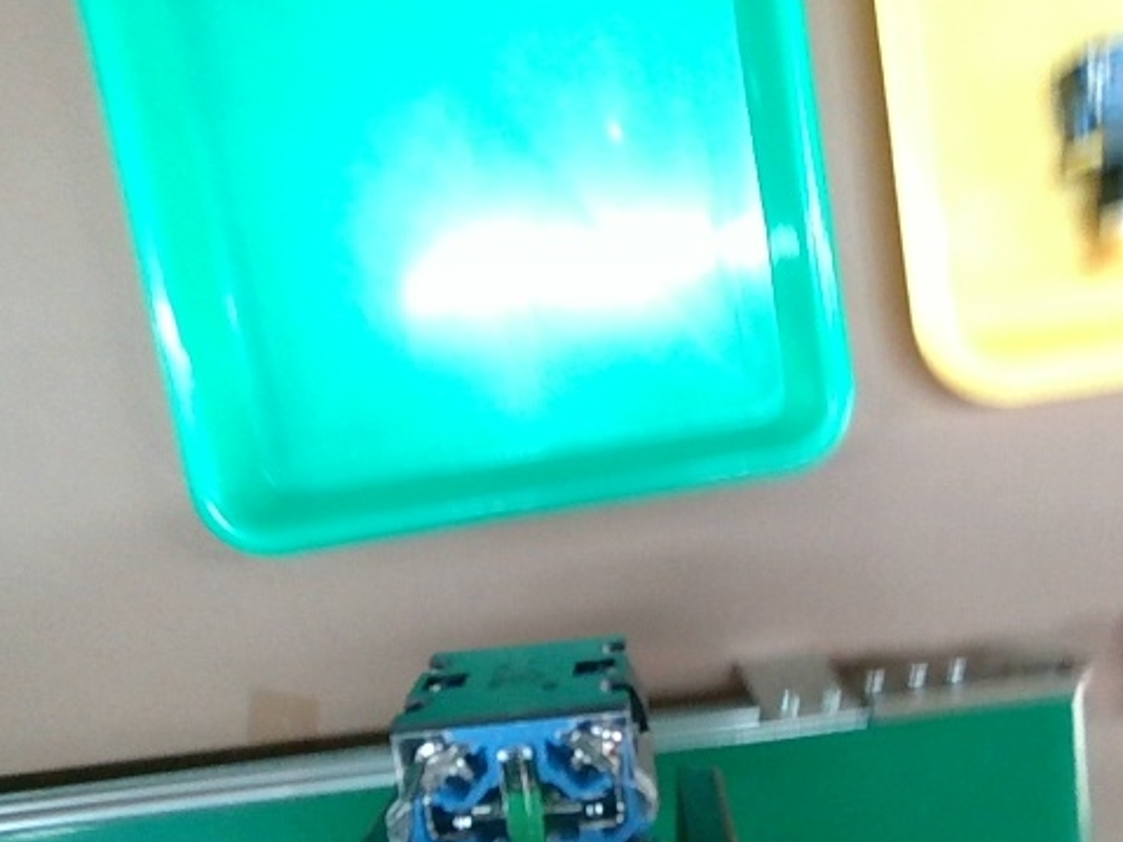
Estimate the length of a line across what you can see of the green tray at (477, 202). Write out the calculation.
Real size ≈ 25.0 cm
Opposite edges: (136, 240), (818, 155)
Size in pixels = sqrt((818 - 136)^2 + (240 - 155)^2) = 687 px
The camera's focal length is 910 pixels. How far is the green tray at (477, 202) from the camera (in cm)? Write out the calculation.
Distance = focal length * real size / size in pixels = 910 * 25.0 / 687 = 33.1 cm
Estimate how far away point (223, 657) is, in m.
0.374
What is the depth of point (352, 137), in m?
0.345
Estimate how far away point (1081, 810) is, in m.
0.322
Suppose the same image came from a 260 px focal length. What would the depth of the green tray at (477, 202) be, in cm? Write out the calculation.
Distance = focal length * real size / size in pixels = 260 * 25.0 / 687 = 9.5 cm
